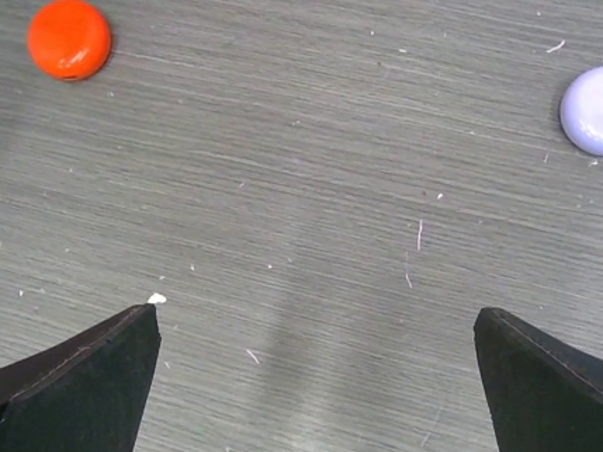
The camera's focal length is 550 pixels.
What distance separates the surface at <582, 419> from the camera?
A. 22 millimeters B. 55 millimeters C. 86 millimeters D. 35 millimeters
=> C
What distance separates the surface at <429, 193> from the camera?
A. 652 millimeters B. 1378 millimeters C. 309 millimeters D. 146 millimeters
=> C
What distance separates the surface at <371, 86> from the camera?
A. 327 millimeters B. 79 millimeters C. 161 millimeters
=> A
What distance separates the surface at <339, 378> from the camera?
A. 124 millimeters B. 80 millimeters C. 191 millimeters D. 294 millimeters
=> D
